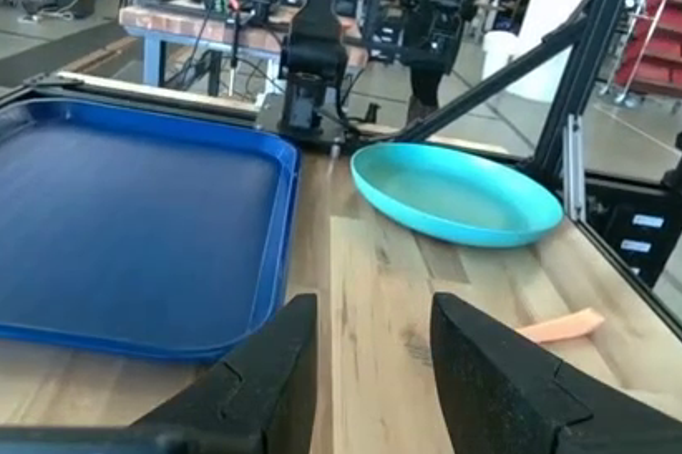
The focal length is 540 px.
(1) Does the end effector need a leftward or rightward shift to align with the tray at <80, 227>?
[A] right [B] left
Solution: B
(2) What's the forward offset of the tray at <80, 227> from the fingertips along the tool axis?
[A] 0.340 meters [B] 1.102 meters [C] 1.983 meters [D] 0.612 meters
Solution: A
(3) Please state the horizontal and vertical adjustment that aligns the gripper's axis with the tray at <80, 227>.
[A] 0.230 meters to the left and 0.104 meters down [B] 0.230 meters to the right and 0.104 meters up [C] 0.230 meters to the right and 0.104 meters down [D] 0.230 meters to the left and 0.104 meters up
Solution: A
